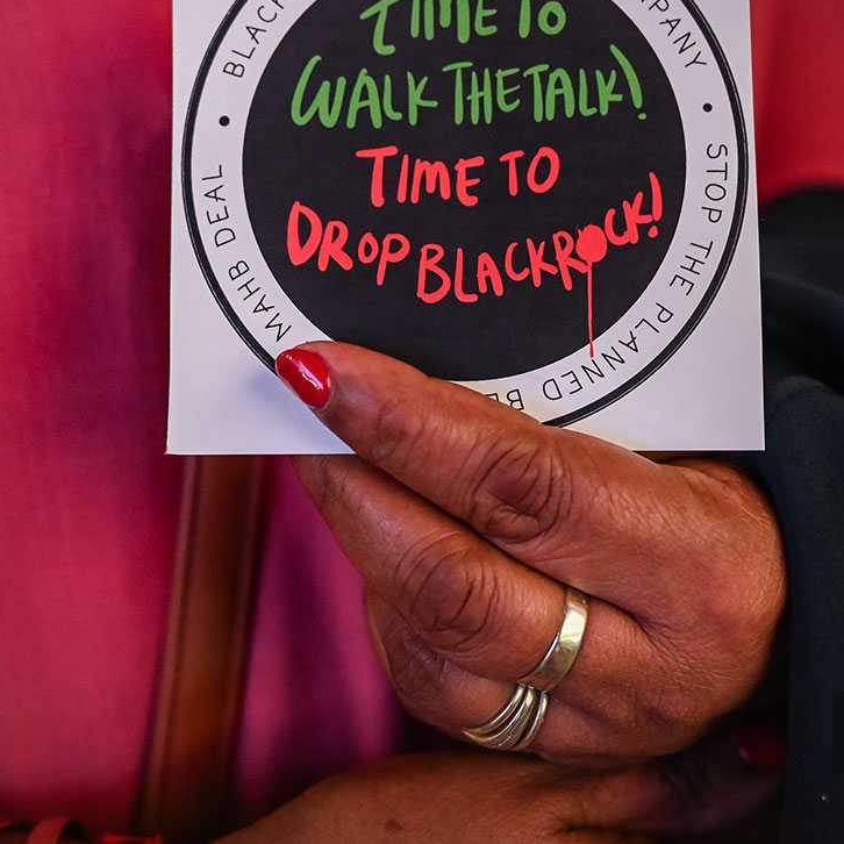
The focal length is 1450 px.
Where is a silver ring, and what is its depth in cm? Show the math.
Pixel: (562, 643)
Edges: (541, 691), (584, 595)
Span in the image = sqrt((584 - 541)^2 + (691 - 595)^2) = 105 px
True span ≈ 1.8 cm
Depth = focal length * true span / span in the image = 1450 * 1.8 / 105 = 24.9 cm
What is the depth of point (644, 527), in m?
0.243
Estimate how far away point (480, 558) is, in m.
0.241
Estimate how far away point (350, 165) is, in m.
0.250
